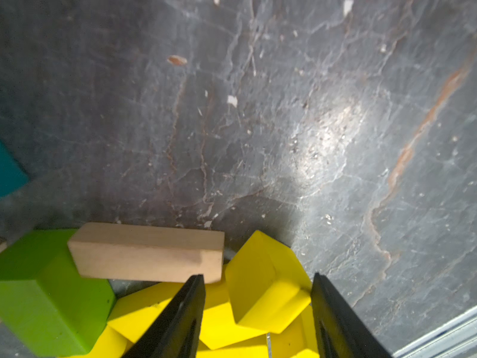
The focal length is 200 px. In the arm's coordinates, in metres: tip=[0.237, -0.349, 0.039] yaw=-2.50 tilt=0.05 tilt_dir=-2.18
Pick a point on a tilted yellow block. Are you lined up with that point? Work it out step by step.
Tilted yellow block: pixel (264, 280)
Spot straight below the gripper: (256, 287)
Offset right in the image: about 0.004 m
Offset up in the image: about 0.008 m
Image right, in the arm's axes = (cos(yaw), sin(yaw)) = (cos(-2.50), sin(-2.50)) = (-0.801, -0.598)
Image up, in the arm's axes = (-sin(yaw), cos(yaw)) = (0.598, -0.801)
Move = offset right * image right + offset up * image up = 0.004 * (-0.801, -0.598) + 0.008 * (0.598, -0.801) = (0.002, -0.009) m
Target = tip + move = (0.237, -0.349) + (0.002, -0.009) = (0.239, -0.358) m
Distance to move = sqrt(0.002^2 + (-0.009)^2) = 0.009 m
Lined up (within 0.02 m)? 0.009 < 0.02, so yes
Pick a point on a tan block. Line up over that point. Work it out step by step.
Tan block: pixel (147, 251)
Spot straight below the gripper: (256, 287)
Offset right in the image: about -0.052 m
Offset up in the image: about 0.014 m
Image right, in the arm's axes = (cos(yaw), sin(yaw)) = (cos(-2.50), sin(-2.50)) = (-0.801, -0.598)
Image up, in the arm's axes = (-sin(yaw), cos(yaw)) = (0.598, -0.801)
Move = offset right * image right + offset up * image up = -0.052 * (-0.801, -0.598) + 0.014 * (0.598, -0.801) = (0.050, 0.020) m
Target = tip + move = (0.237, -0.349) + (0.050, 0.020) = (0.287, -0.329) m
Distance to move = sqrt(0.050^2 + 0.020^2) = 0.054 m
Lined up to begin with (within 0.02 m)? 0.054 >= 0.02, so no
